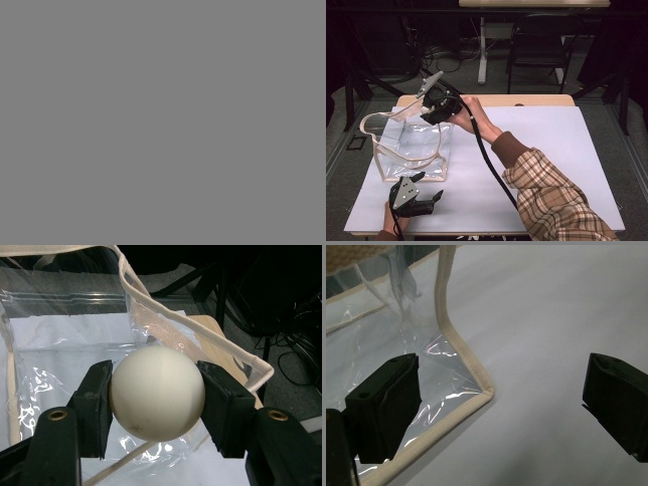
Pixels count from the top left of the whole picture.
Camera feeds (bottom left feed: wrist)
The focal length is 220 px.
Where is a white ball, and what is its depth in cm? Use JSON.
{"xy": [156, 393], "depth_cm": 7.9}
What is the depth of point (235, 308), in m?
1.47
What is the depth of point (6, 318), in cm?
23.5
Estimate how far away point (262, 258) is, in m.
1.17
